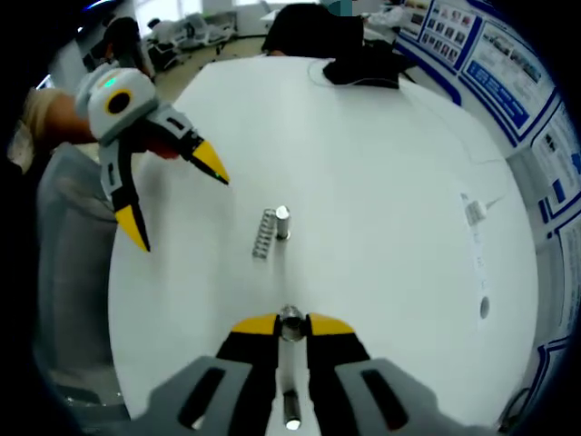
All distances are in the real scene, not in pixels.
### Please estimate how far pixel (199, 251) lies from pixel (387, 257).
approx 8.5 inches

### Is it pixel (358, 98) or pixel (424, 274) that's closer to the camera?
I'd say pixel (424, 274).

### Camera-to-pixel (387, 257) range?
8.1 inches, roughly.

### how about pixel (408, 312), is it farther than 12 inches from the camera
No

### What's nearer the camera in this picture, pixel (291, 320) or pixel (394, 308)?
Pixel (291, 320) is nearer the lens.

